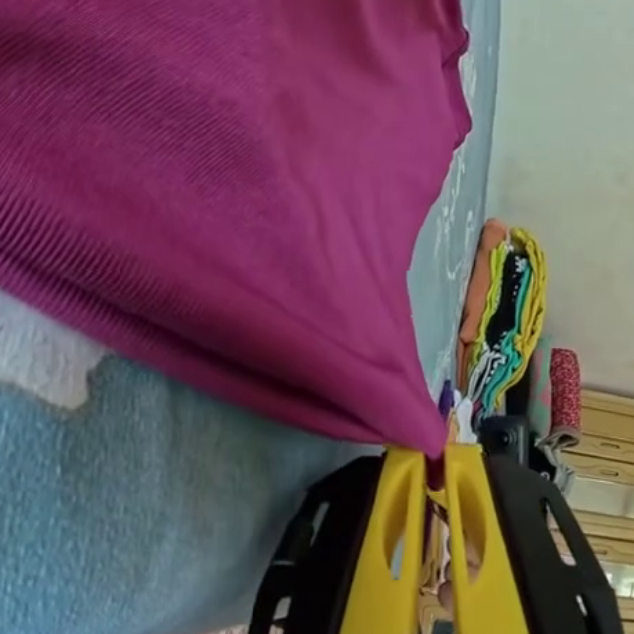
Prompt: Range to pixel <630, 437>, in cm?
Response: 145.9 cm

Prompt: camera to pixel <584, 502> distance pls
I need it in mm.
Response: 1408 mm

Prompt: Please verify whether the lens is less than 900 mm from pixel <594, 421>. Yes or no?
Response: no

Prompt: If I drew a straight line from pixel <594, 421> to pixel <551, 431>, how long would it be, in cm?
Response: 67.9 cm

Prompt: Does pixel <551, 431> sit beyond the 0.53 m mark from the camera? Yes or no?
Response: yes

